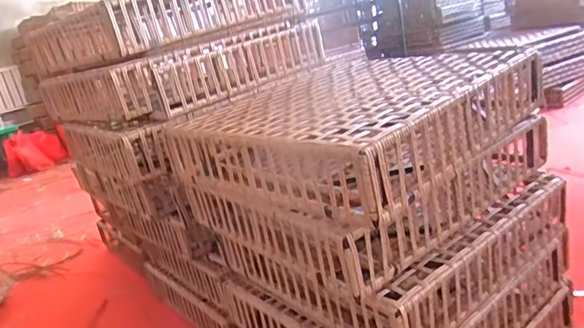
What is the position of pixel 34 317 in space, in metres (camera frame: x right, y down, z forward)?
(-0.978, 0.584, 1.802)

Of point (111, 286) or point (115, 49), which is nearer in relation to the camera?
point (115, 49)

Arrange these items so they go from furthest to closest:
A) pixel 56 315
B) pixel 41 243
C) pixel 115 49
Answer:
pixel 41 243, pixel 56 315, pixel 115 49

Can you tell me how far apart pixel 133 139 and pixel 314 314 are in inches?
24.02

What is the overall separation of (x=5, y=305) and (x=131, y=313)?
59.6cm

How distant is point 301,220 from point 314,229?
0.035 m

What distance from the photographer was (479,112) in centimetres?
92.6

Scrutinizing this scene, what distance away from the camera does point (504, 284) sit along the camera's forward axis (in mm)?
1048

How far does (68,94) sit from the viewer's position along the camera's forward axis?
1420 millimetres

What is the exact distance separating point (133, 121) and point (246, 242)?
0.423 meters

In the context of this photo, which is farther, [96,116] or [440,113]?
[96,116]

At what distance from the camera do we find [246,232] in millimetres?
1061

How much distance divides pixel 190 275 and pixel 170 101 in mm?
619

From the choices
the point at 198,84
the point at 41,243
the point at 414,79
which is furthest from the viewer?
the point at 41,243

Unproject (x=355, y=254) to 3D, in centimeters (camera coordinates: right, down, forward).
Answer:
(10.5, 14.9, 78.6)

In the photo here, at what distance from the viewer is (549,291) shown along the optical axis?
47.89 inches

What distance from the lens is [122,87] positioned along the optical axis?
45.93 inches

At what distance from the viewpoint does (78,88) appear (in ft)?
4.459

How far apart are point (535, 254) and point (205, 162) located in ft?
2.684

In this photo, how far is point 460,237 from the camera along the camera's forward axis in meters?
0.999

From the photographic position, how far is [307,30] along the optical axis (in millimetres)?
1499

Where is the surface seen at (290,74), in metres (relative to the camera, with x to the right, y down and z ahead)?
(-0.006, -0.279, 1.479)

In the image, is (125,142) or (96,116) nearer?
(125,142)
